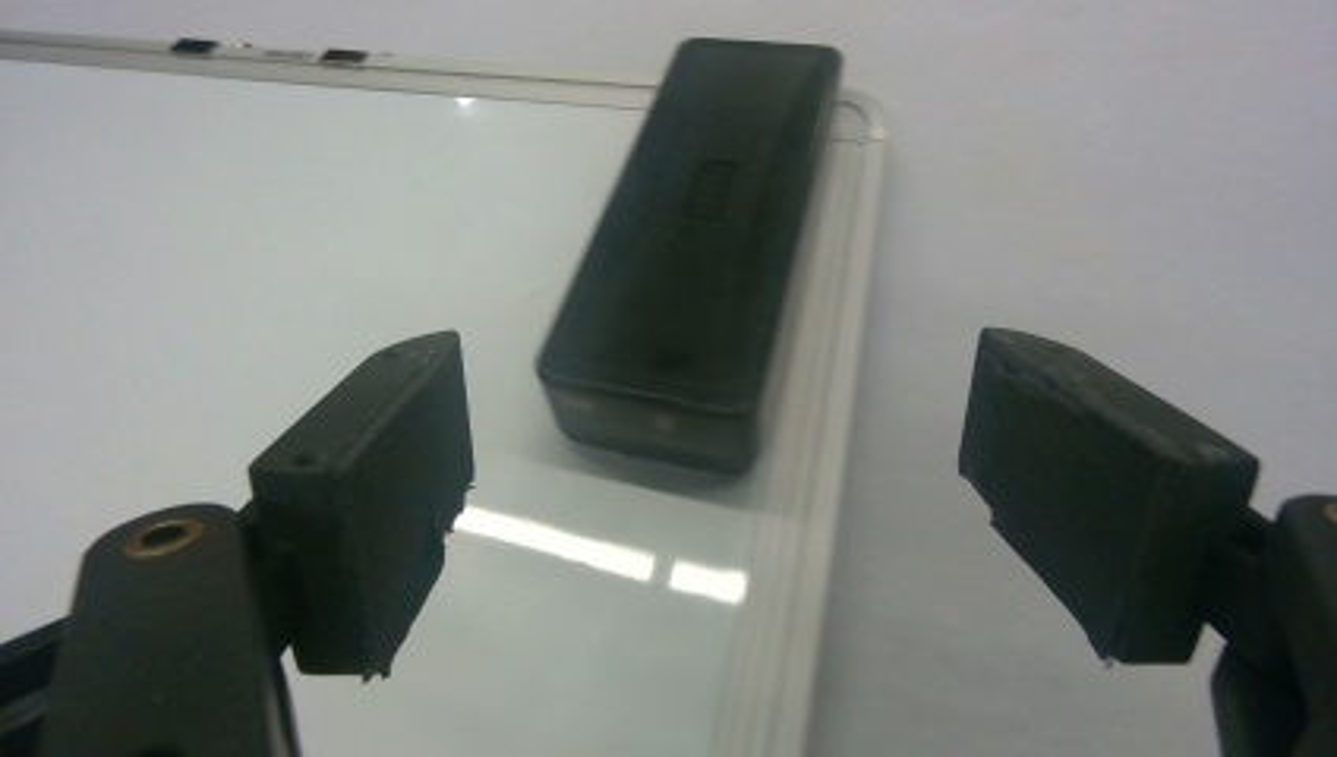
estimated width of the black board eraser	0.048 meters
